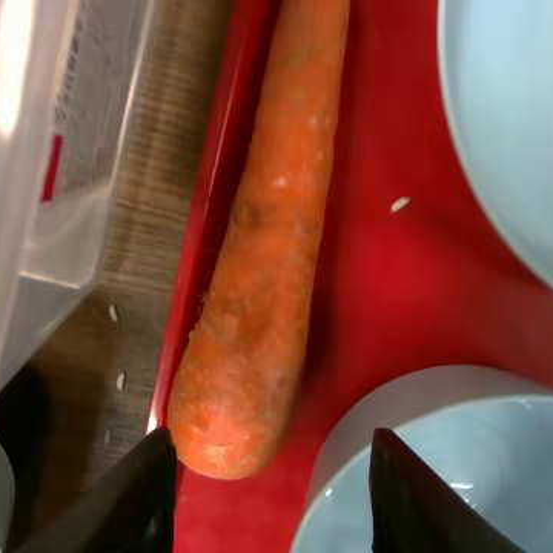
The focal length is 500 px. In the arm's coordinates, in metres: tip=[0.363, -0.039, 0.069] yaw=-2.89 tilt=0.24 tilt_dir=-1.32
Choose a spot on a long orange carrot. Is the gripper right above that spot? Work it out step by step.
Long orange carrot: pixel (237, 381)
Going straight down, the gripper lands at: (273, 369)
Error right in the picture ≈ -0.010 m
Error up in the picture ≈ -0.004 m
Picture right, in the arm's axes = (cos(yaw), sin(yaw)) = (cos(-2.89), sin(-2.89)) = (-0.969, -0.249)
Picture up, in the arm's axes = (-sin(yaw), cos(yaw)) = (0.249, -0.969)
Move = error right × picture right + error up × picture up = -0.010 × (-0.969, -0.249) + (-0.004) × (0.249, -0.969) = (0.009, 0.006) m
Target = tip + move = (0.363, -0.039) + (0.009, 0.006) = (0.372, -0.033) m
Distance to move = √(0.009² + 0.006²) = 0.011 m
Lined up (within 0.02 m)? 0.011 < 0.02, so yes
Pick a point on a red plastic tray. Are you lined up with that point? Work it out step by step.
Red plastic tray: pixel (427, 298)
Going straight down, the gripper lands at: (273, 369)
Error right in the picture ≈ 0.051 m
Error up in the picture ≈ 0.011 m
Picture right, in the arm's axes = (cos(yaw), sin(yaw)) = (cos(-2.89), sin(-2.89)) = (-0.969, -0.249)
Picture up, in the arm's axes = (-sin(yaw), cos(yaw)) = (0.249, -0.969)
Move = error right × picture right + error up × picture up = 0.051 × (-0.969, -0.249) + 0.011 × (0.249, -0.969) = (-0.047, -0.023) m
Target = tip + move = (0.363, -0.039) + (-0.047, -0.023) = (0.316, -0.062) m
Distance to move = √((-0.047)² + (-0.023)²) = 0.052 m
Lined up (within 0.02 m)? 0.052 ≥ 0.02, so no
